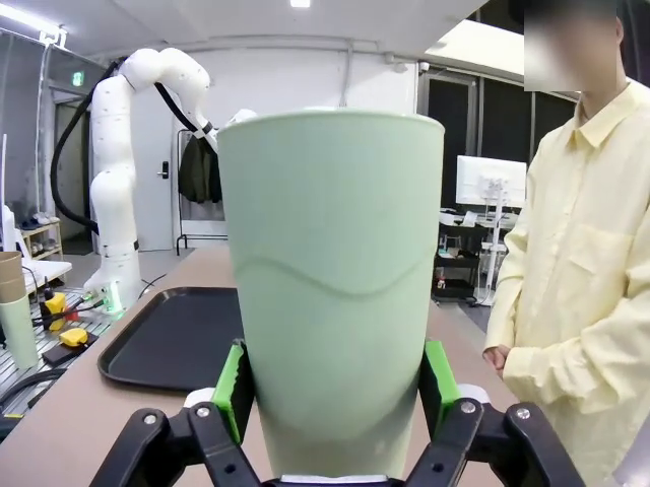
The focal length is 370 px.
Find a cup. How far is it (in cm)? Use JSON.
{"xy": [332, 190], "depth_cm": 9.0}
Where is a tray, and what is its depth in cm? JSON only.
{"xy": [175, 345], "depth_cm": 50.2}
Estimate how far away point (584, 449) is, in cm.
46.9
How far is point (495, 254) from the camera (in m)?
2.814
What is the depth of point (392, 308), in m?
0.106
